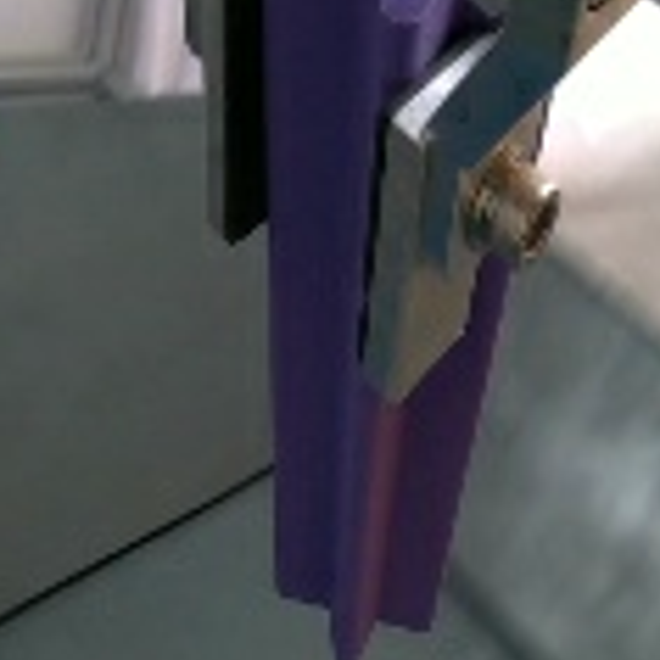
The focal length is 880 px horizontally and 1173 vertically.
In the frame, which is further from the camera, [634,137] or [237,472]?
[634,137]

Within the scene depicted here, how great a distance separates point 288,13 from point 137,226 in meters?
0.440

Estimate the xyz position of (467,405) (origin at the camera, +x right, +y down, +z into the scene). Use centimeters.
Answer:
(2.8, 1.2, 18.0)

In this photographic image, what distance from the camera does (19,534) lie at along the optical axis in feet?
1.557

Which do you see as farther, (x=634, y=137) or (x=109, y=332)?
(x=634, y=137)

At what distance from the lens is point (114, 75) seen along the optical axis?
1.094m

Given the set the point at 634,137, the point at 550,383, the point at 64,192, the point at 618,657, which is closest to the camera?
the point at 64,192

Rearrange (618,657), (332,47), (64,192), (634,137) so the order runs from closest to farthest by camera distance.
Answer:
(332,47), (64,192), (618,657), (634,137)

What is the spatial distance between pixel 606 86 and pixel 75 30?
648mm

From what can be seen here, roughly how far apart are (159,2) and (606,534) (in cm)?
70.3

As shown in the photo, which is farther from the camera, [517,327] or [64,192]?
[517,327]

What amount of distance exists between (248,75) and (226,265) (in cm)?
47.8

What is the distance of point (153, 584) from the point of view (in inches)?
20.78

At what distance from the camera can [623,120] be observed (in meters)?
0.724

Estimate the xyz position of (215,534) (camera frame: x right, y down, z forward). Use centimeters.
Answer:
(-7.7, 10.3, 58.0)

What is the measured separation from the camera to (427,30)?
0.126 metres

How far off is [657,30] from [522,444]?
0.264m

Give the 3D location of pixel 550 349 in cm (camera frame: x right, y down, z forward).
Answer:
(16.6, 1.2, 67.4)

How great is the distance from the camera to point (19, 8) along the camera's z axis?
3.288 ft

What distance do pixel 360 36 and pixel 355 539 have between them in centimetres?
8.8

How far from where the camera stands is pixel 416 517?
199 mm

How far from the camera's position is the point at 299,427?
0.607ft

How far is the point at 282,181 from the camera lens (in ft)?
0.491
